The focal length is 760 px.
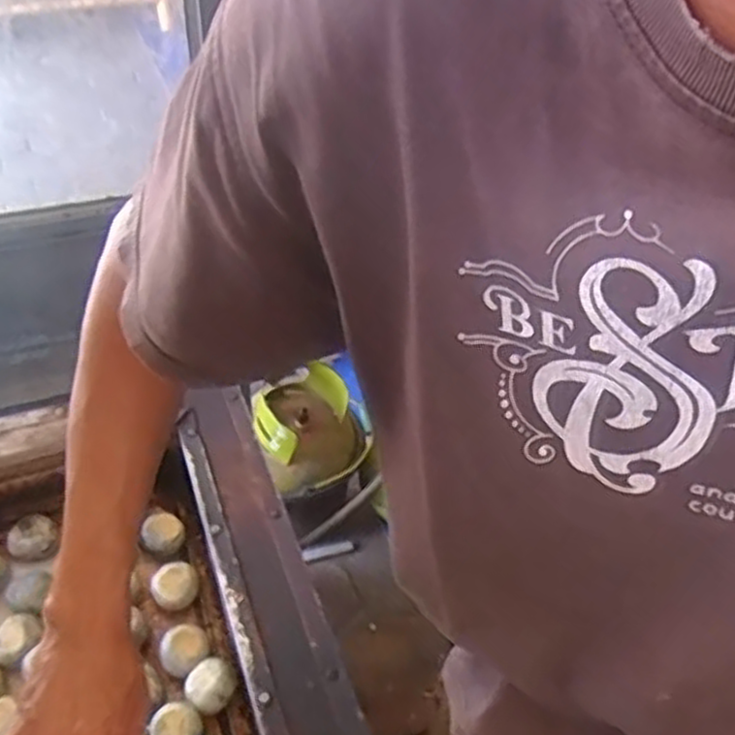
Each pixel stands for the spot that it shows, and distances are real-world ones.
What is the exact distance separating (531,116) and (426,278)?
68 millimetres

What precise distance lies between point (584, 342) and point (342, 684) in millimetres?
393

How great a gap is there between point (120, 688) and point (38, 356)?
65.6cm

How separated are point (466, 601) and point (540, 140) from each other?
239 mm

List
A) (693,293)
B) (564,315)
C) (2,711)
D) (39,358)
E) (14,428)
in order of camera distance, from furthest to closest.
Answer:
(39,358), (14,428), (2,711), (564,315), (693,293)

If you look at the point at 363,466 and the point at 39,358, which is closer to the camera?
the point at 39,358

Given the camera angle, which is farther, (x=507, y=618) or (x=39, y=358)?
(x=39, y=358)

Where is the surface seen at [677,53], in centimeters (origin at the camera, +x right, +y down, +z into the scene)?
(7.7, -7.8, 19.1)

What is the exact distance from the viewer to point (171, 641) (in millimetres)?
627

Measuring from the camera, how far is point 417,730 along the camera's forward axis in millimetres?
1304

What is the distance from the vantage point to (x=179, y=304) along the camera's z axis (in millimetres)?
350

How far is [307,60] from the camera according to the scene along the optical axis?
248mm

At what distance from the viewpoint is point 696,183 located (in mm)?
208

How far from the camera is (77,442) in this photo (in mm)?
468

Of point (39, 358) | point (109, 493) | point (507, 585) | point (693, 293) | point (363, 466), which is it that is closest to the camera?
point (693, 293)

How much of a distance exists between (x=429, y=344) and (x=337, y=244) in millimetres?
51

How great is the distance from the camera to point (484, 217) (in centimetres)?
24.9

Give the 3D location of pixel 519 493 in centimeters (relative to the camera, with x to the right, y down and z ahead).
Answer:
(6.4, 5.3, 32.4)

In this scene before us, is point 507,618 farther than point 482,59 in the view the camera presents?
Yes

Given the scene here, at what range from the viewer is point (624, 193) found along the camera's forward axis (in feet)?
0.734

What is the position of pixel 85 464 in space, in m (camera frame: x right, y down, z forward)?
(-0.172, 0.059, 0.466)

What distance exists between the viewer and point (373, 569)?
1.745m

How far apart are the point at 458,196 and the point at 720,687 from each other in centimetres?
22.6
